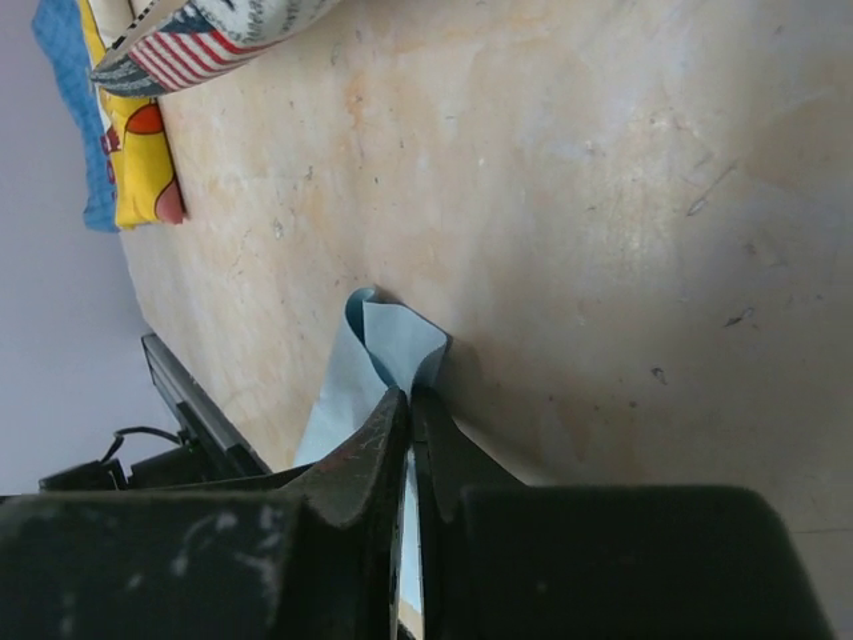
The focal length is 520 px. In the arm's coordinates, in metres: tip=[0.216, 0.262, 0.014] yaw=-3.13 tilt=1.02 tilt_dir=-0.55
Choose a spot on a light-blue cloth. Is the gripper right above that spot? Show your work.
Light-blue cloth: pixel (387, 347)
Going straight down, the gripper lands at: (429, 389)
Offset right in the image ~ -0.017 m
Offset up in the image ~ 0.008 m
Image right, in the arm's axes = (cos(yaw), sin(yaw)) = (cos(-3.13), sin(-3.13)) = (-1.000, -0.012)
Image up, in the arm's axes = (-sin(yaw), cos(yaw)) = (0.012, -1.000)
Move = offset right * image right + offset up * image up = -0.017 * (-1.000, -0.012) + 0.008 * (0.012, -1.000) = (0.017, -0.008) m
Goal = tip + move = (0.216, 0.262) + (0.017, -0.008) = (0.233, 0.254) m
Length of the move = sqrt(0.017**2 + (-0.008)**2) = 0.019 m
Lined up (within 0.02 m)? 0.019 < 0.02, so yes
